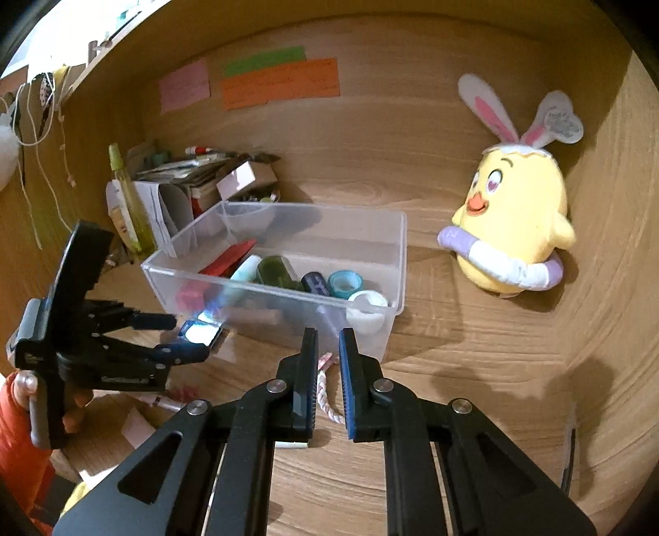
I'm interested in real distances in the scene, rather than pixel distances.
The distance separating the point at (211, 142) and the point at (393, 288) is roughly 41.4 centimeters.
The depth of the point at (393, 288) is 28.8 centimeters.
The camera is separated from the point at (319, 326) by 19.9 centimeters.
